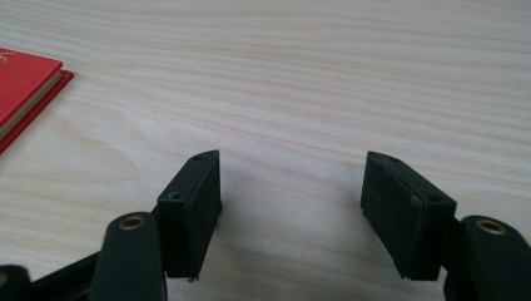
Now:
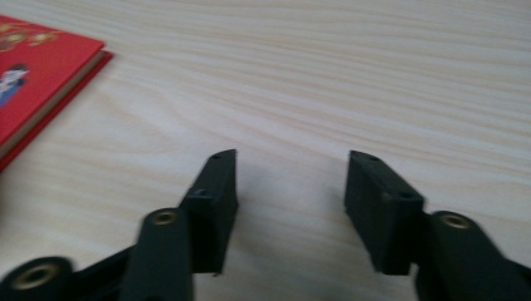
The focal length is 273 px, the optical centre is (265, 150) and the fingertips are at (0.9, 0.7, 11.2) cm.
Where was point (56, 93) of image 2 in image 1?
[7, 121]
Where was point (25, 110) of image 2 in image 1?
out of view
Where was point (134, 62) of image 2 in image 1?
[96, 81]
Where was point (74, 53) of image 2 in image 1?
[28, 75]
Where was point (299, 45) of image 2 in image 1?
[274, 55]
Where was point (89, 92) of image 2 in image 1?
[46, 117]
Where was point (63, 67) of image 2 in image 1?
[15, 90]
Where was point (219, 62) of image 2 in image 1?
[187, 77]
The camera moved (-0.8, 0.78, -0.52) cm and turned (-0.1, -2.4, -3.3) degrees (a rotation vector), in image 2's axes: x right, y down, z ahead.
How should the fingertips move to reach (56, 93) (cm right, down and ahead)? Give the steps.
Match in image 1: (7, 121)
Lens distortion: small
With the camera's turn undone = (7, 121) rotated by (0.1, 2.4, 3.3) degrees = (30, 108)
Shift in x = 30 - 56 = -26 px
Pixels from centre = 30 - 265 = -235 px
Depth = (focal length · move right - pixels from centre · move ahead) / shift = (273 · (-0.8) - (-235) · (-0.52)) / (-26) = (-218.4 - 122.2) / (-26) = -340.6 / (-26) = 13.1 cm
Right of the camera = (x - centre x) · depth / focal length = (56 - 265) · 13.1 / 273 = -10.0 cm
Down from the camera = (y - centre y) · depth / focal length = (93 - 150) · 13.1 / 273 = -2.7 cm
From the fingertips = (right, down, depth) - fingertips = (-10.0, -2.7, 13.1) - (0.9, 0.7, 11.2) = (-10.9, -3.4, 1.9) cm
Would the fingertips close on that exact spot? no
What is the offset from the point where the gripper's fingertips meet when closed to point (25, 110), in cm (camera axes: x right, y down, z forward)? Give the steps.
Match in image 1: out of view, so can't triangulate
Estimated depth ≈ 12.0 cm
Right of the camera = (x - centre x) · depth / focal length = (25 - 265) · 12.0 / 273 = -10.5 cm
Down from the camera = (y - centre y) · depth / focal length = (110 - 150) · 12.0 / 273 = -1.8 cm
From the fingertips = (right, down, depth) - fingertips = (-10.5, -1.8, 12.0) - (0.9, 0.7, 11.2) = (-11.4, -2.5, 0.8) cm
Would the fingertips close on that exact spot? no
